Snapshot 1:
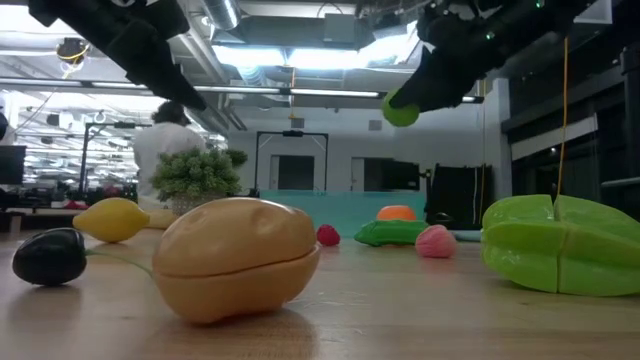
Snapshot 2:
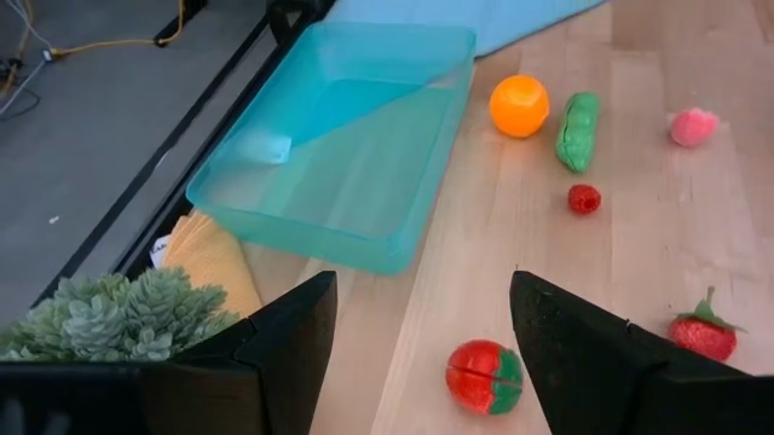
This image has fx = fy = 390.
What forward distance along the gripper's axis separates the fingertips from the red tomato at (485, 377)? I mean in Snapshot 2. Estimated 3.4 in.
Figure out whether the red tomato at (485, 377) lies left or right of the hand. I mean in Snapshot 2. Confirmed: right.
